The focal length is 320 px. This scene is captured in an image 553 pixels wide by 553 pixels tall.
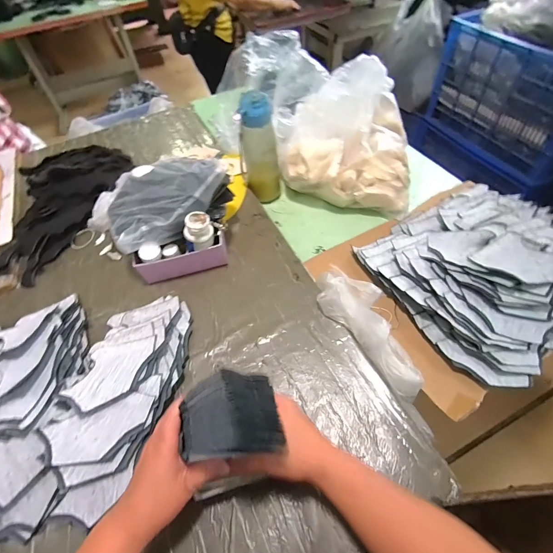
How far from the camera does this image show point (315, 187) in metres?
0.733

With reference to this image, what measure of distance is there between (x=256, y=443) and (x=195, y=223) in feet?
1.186

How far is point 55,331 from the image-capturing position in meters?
0.517

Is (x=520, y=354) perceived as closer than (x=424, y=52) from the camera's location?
Yes

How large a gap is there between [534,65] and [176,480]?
1526mm

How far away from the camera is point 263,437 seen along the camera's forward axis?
0.320 metres

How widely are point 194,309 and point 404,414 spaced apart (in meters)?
0.372

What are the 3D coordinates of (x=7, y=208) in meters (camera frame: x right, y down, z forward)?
(-0.663, -0.167, 0.772)

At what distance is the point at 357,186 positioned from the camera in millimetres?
680

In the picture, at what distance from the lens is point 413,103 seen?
1556 millimetres

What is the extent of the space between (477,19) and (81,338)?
5.594ft

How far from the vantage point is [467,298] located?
0.512 m

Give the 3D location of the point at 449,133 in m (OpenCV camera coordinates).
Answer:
(0.803, -0.668, 1.477)

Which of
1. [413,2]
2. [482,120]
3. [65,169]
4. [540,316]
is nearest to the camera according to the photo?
[540,316]

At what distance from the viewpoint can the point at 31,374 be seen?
46.2 centimetres

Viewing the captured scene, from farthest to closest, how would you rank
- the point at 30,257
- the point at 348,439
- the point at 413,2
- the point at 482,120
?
the point at 413,2 > the point at 482,120 > the point at 30,257 > the point at 348,439

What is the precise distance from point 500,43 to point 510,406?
1290 millimetres

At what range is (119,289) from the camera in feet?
2.034

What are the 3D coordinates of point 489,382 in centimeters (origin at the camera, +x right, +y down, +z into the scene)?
(31.0, 15.5, 46.3)

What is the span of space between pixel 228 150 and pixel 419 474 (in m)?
0.770

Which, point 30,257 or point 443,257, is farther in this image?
point 30,257

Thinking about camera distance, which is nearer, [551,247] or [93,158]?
[551,247]

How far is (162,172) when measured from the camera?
21.77 inches
